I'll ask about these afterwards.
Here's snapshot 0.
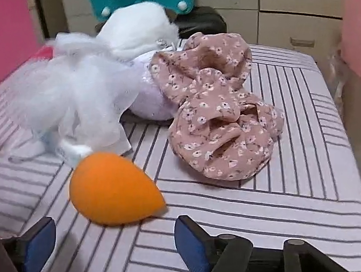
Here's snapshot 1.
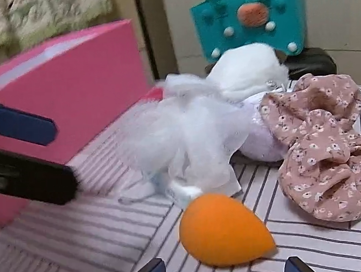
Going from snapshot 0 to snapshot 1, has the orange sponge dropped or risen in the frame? dropped
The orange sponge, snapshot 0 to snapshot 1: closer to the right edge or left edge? right edge
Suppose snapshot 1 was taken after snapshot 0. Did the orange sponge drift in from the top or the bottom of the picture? the top
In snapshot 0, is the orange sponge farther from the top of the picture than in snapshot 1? no
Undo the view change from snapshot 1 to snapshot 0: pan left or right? left
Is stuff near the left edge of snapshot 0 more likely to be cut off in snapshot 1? no
